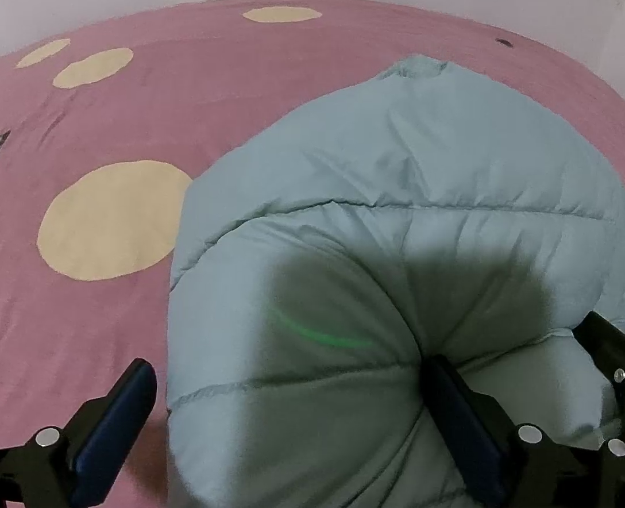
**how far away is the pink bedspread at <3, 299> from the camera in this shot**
13.7 centimeters

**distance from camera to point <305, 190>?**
10.0 centimeters

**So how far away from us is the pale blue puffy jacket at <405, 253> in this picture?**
10.0 centimeters

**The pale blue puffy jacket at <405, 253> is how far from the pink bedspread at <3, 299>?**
20.3 centimeters

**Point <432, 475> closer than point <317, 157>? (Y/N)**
Y

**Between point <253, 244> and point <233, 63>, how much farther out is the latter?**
19.7 centimeters

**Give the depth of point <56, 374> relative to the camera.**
12.0 centimeters

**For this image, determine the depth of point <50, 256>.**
15.8 centimeters

